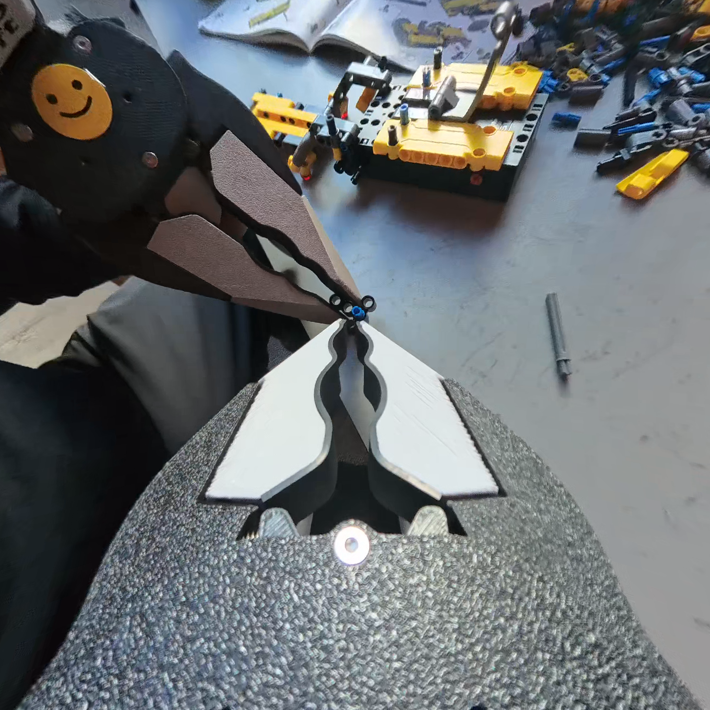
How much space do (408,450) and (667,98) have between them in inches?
10.14

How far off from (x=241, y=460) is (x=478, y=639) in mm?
55

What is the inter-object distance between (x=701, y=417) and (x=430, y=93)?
21.4cm

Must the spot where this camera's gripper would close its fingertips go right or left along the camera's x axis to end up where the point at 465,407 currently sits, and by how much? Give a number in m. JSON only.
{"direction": "right", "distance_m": 0.032}

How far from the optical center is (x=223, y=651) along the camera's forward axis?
4.0cm

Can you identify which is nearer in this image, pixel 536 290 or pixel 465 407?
pixel 465 407

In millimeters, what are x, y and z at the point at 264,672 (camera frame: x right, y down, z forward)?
(-12, 41, 39)

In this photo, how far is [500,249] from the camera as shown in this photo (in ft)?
0.558

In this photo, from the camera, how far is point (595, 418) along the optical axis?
0.133 m

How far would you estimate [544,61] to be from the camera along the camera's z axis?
0.649 ft

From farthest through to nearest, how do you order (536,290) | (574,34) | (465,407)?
1. (574,34)
2. (536,290)
3. (465,407)

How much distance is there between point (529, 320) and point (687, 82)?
17.2 cm

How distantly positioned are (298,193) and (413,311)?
0.085 m

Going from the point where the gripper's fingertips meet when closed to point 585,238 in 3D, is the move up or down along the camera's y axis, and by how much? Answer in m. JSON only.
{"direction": "up", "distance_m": 0.049}

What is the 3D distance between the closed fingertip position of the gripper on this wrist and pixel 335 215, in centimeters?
10.2

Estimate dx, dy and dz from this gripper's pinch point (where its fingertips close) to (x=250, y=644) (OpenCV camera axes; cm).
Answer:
(-1.4, 5.4, -11.2)

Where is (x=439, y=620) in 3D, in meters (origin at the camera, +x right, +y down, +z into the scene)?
(0.012, 0.038, 0.043)

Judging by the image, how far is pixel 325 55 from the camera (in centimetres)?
27.5

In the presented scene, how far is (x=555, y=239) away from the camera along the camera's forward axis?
0.164 metres

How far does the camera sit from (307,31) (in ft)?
0.900

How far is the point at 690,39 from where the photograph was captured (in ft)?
0.593

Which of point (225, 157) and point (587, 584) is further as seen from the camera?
point (225, 157)

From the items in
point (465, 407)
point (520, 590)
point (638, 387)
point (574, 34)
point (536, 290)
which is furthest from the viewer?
point (574, 34)

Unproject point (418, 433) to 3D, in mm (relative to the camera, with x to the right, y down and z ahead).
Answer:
(17, 21, 78)

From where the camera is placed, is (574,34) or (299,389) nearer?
(299,389)

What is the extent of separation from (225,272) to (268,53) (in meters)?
0.307

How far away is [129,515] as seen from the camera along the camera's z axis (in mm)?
60
